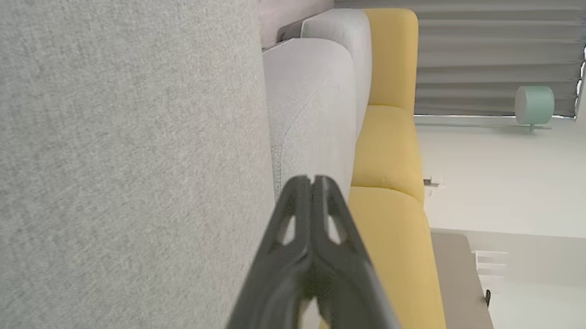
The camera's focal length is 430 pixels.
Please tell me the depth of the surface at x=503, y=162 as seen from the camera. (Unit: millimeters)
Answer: 2664 mm.
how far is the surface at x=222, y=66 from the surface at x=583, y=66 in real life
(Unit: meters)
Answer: 3.808 m.
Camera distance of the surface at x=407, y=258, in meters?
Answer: 1.302 m.
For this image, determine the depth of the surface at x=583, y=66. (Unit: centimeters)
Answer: 320.4 cm.
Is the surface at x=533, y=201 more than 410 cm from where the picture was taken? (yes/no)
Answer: No.
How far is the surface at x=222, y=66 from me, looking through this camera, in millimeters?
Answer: 267 mm.
